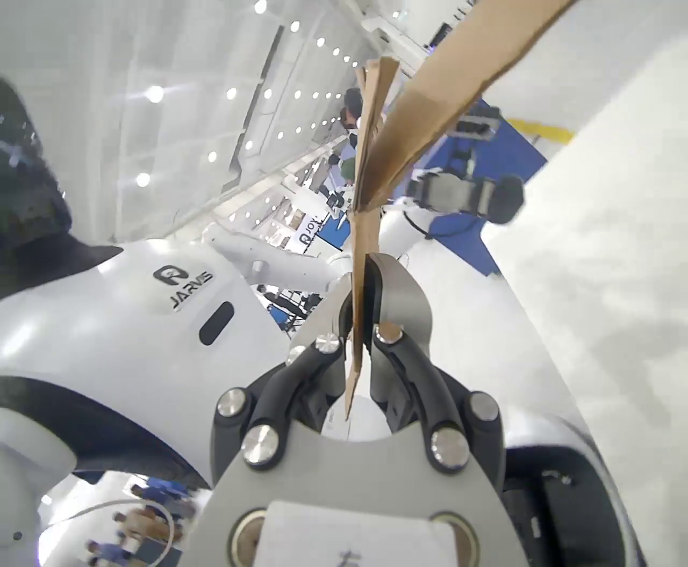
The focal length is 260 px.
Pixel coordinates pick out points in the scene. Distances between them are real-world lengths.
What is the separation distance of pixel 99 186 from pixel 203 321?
14.314ft

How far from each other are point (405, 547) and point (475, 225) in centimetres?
138.9

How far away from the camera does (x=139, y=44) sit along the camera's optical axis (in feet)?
8.561

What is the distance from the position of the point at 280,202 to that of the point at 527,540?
253.08 inches

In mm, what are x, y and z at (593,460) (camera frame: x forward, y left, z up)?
(544, -543, -442)

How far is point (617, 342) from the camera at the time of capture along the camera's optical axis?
312 mm

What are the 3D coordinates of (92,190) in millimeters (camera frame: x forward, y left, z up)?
(3008, 3398, 1014)

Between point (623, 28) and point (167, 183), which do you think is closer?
point (623, 28)

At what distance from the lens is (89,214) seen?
10.241 feet

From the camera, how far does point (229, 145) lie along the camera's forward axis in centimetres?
481.9

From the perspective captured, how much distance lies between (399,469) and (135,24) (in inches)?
172.58

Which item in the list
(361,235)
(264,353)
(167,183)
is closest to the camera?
(361,235)

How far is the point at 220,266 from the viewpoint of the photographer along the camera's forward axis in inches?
14.33

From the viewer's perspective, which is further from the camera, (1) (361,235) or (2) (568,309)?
(2) (568,309)

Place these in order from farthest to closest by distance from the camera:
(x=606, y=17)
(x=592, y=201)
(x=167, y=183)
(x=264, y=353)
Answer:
(x=167, y=183) > (x=606, y=17) > (x=592, y=201) > (x=264, y=353)

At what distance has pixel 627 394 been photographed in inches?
10.77

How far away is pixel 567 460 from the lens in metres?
0.595

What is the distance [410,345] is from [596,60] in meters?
3.069

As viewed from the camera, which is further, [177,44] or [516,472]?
[177,44]

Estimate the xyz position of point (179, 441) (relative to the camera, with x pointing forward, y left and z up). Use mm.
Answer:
(255, 189, -185)

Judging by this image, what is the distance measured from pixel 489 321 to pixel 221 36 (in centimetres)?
495.7

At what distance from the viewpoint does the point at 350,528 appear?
4.3cm

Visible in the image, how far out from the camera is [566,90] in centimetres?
202.7
